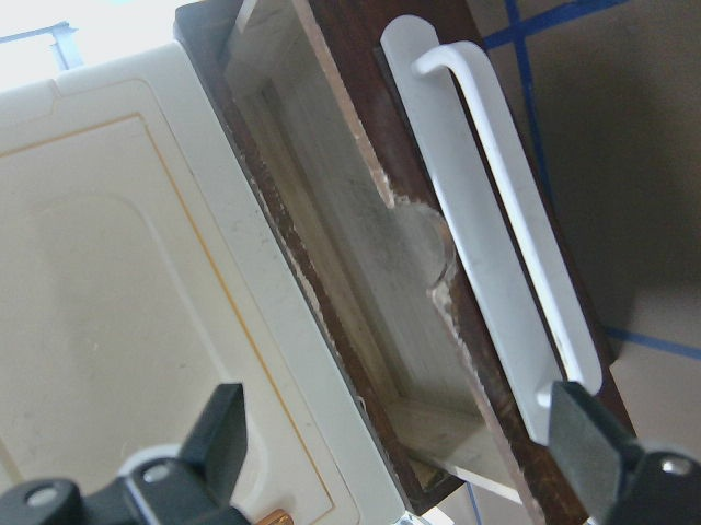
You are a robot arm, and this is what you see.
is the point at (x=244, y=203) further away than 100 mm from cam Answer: Yes.
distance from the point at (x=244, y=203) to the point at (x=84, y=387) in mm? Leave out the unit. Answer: 130
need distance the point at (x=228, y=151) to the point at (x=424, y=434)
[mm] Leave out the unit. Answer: 234
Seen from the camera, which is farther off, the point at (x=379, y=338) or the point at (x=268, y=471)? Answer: point at (x=379, y=338)
